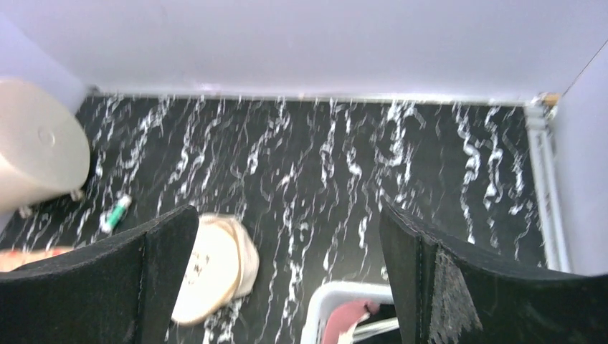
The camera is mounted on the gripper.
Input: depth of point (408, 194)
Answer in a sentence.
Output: Seen from the camera, point (408, 194) lies at a depth of 57.2 centimeters.
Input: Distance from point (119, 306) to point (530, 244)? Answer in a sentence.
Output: Taking depth into account, point (530, 244) and point (119, 306) are 58.8 centimeters apart.
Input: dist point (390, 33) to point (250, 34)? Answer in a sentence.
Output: Measured point to point, point (390, 33) and point (250, 34) are 27.4 centimeters apart.
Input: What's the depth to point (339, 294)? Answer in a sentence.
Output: Along the camera's viewing axis, point (339, 294) is 42.2 centimeters out.
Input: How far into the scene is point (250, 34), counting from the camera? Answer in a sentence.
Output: In camera coordinates, point (250, 34) has a depth of 62.7 centimeters.
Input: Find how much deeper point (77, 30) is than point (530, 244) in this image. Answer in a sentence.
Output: The depth of point (77, 30) minus the depth of point (530, 244) comes out to 21.4 centimeters.
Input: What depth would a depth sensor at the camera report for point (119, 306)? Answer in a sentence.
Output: From where the picture was taken, point (119, 306) is about 8.1 centimeters away.
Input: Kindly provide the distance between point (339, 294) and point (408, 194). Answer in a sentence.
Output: The distance of point (339, 294) from point (408, 194) is about 24.4 centimeters.
